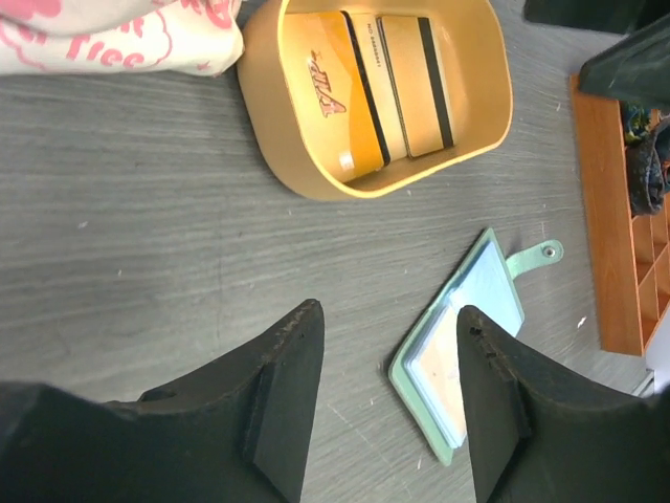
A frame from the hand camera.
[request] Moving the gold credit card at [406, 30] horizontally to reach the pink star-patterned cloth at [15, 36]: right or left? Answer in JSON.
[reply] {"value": "left"}
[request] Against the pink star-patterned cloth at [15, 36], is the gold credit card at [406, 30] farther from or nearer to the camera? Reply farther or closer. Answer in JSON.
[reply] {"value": "farther"}
